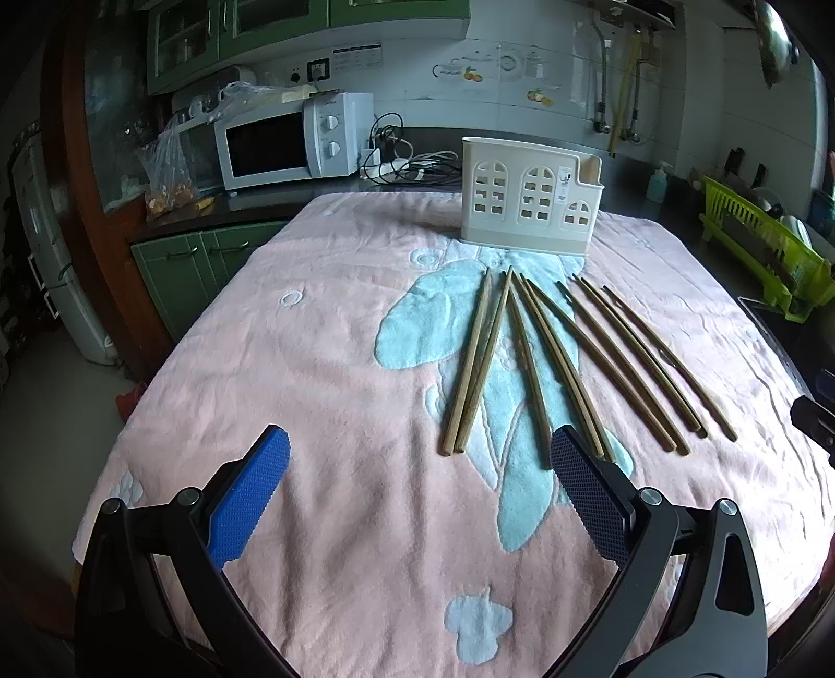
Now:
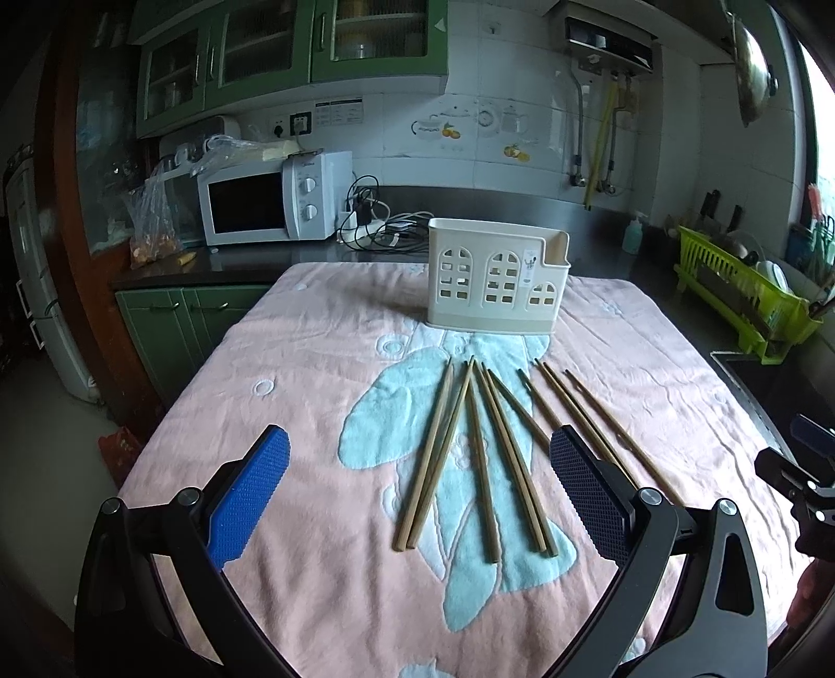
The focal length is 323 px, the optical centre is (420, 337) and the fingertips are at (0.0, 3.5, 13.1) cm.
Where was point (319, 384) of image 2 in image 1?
[351, 292]
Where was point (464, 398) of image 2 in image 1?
[505, 304]
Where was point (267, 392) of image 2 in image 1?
[295, 302]
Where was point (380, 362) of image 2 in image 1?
[416, 271]
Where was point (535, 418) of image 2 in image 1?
[579, 326]
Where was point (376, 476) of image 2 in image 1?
[416, 376]
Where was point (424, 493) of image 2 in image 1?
[470, 395]
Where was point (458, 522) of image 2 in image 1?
[509, 425]
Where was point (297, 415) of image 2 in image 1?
[328, 322]
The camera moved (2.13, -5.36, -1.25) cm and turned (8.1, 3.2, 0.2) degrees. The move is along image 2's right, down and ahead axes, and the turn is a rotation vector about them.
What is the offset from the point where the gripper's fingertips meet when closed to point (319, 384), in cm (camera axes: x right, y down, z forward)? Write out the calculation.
In image 1: (351, 292)
Lens distortion: too large to triangulate
Depth by eye ≈ 34.6 cm
Right of the camera ≈ -11.4 cm
Down from the camera ≈ 5.3 cm
From the fingertips = (right, down, depth) - fingertips = (-11.4, 5.3, 34.6) - (0.0, 3.5, 13.1) = (-11.4, 1.8, 21.5) cm
If I closed now, would that point be between the fingertips? no
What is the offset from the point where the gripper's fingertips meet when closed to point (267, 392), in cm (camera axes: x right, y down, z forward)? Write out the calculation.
In image 1: (295, 302)
Lens distortion: too large to triangulate
Depth by eye ≈ 33.0 cm
Right of the camera ≈ -17.3 cm
Down from the camera ≈ 6.3 cm
From the fingertips = (right, down, depth) - fingertips = (-17.3, 6.3, 33.0) - (0.0, 3.5, 13.1) = (-17.3, 2.8, 19.9) cm
If I closed now, would that point be between the fingertips? no
